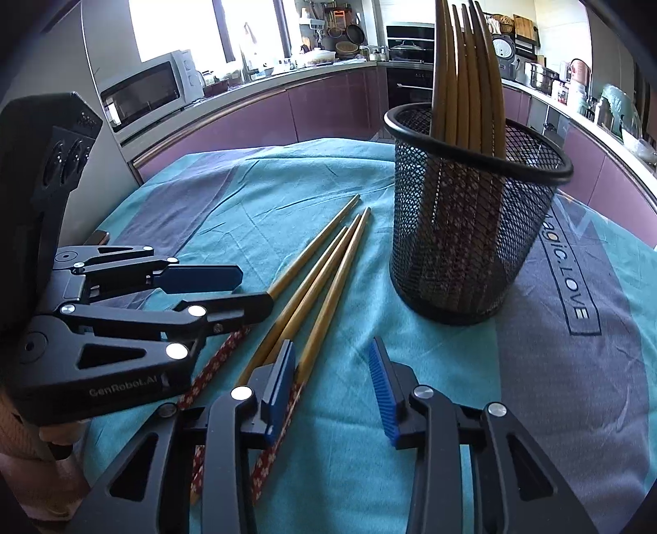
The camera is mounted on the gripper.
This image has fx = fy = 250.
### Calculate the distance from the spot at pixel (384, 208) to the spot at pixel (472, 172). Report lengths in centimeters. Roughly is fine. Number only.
13

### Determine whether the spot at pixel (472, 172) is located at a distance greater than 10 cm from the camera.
nope

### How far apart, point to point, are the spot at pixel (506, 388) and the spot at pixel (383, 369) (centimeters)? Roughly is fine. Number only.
7

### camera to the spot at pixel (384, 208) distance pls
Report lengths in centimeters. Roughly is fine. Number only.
20

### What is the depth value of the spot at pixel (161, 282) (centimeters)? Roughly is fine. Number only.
12

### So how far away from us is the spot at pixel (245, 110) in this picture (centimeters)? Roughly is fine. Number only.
69

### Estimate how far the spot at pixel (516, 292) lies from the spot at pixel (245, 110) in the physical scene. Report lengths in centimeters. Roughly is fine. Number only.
92

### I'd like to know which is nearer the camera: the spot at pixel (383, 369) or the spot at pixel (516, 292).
spot at pixel (383, 369)

